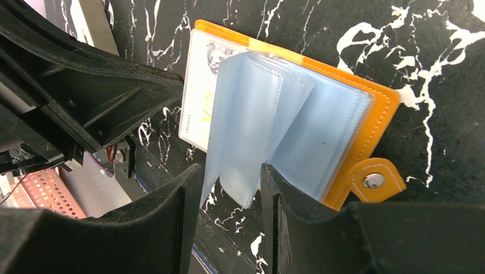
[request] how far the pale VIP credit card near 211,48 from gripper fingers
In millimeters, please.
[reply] 90
